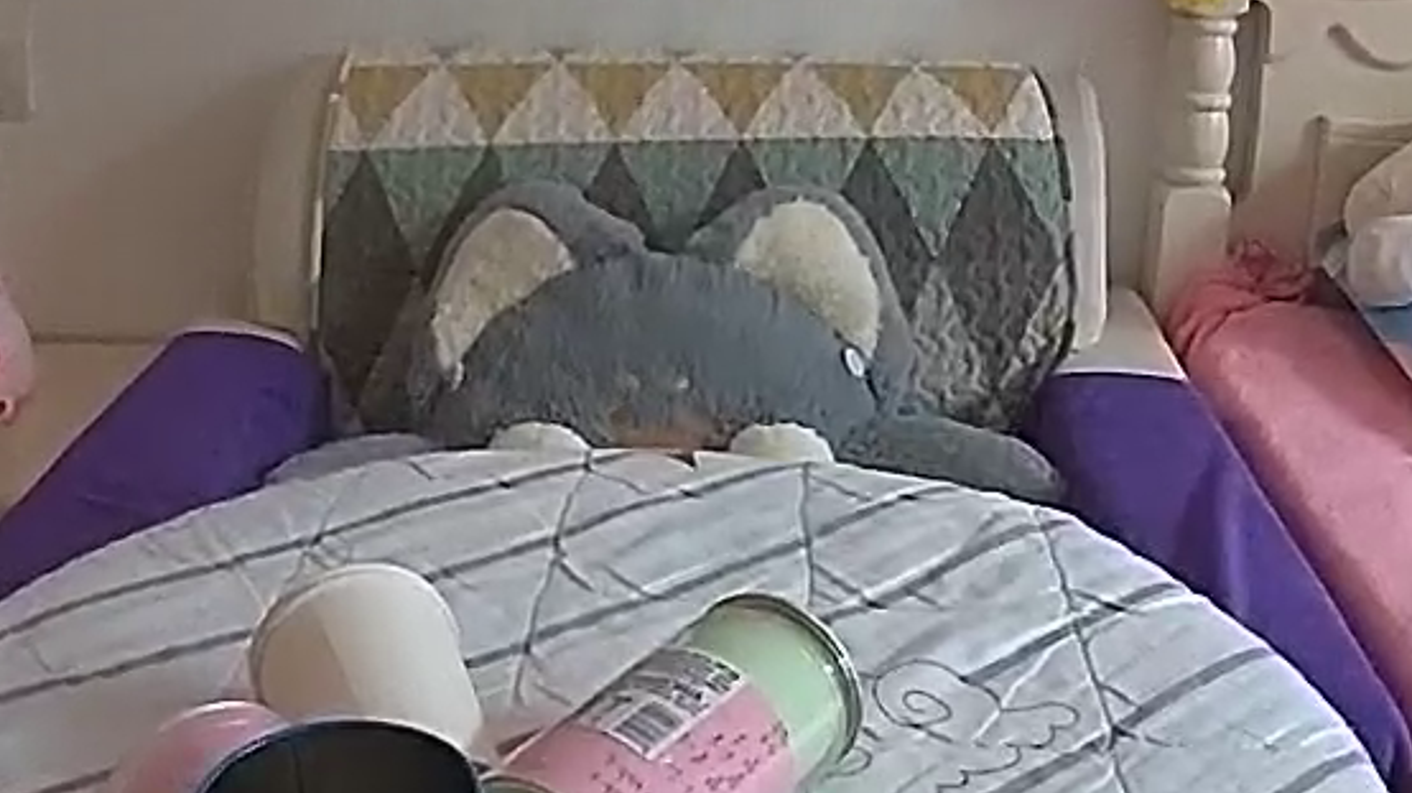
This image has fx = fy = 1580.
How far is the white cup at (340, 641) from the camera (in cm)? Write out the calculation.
Actual span: about 6.9 cm
Opposite edges: (261, 628), (465, 663)
Apparent span = sqrt((465 - 261)^2 + (663 - 628)^2) = 207 px
Distance = focal length * actual span / apparent span = 1580 * 6.9 / 207 = 52.7 cm
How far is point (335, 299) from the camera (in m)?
1.365
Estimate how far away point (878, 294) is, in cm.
128.5
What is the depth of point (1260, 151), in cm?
145.1
